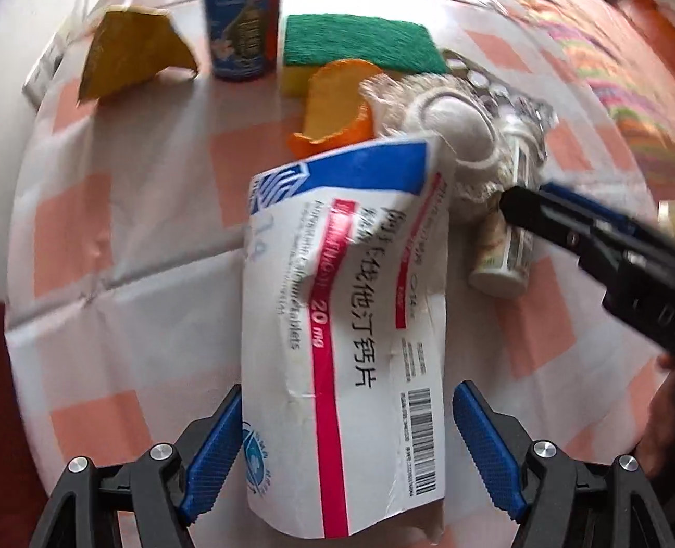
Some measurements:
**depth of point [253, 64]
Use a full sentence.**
The estimated depth of point [253, 64] from the camera is 14.6cm.

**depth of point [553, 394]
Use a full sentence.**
The estimated depth of point [553, 394] from the camera is 13.5cm.

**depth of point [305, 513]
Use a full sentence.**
The estimated depth of point [305, 513] from the camera is 7.2cm.

